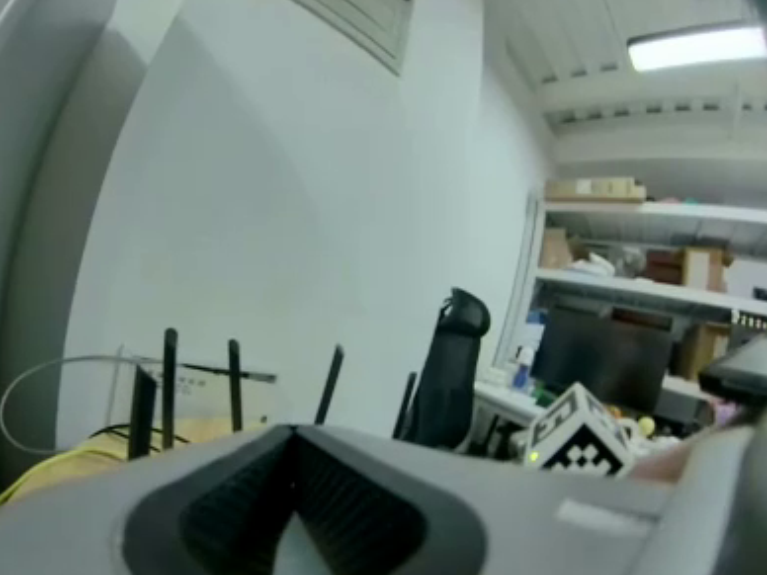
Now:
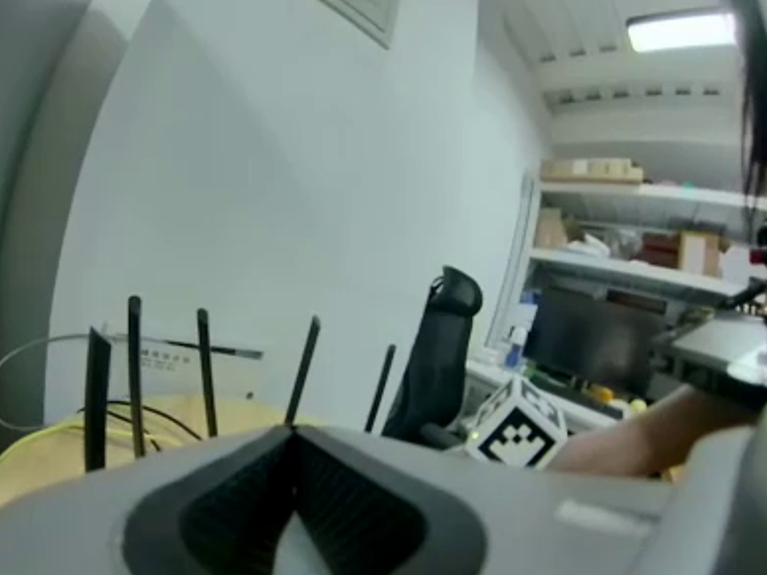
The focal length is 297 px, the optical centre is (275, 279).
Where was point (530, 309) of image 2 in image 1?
[537, 329]
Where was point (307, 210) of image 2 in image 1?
[322, 235]
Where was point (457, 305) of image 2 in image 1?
[465, 326]
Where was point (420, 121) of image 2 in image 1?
[429, 146]
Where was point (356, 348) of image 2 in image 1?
[377, 376]
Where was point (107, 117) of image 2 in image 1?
[128, 141]
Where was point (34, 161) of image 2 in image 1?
[50, 181]
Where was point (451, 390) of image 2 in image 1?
[460, 411]
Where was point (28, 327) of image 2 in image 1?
[43, 346]
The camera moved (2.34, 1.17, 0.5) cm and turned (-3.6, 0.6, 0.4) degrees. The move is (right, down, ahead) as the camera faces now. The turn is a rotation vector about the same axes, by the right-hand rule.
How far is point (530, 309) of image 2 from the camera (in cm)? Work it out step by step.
In image 1: (537, 329)
Lens distortion: too large to triangulate
Estimated depth ≈ 132.2 cm
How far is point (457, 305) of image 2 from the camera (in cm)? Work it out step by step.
In image 1: (465, 326)
Lens distortion: too large to triangulate
Estimated depth ≈ 103.3 cm
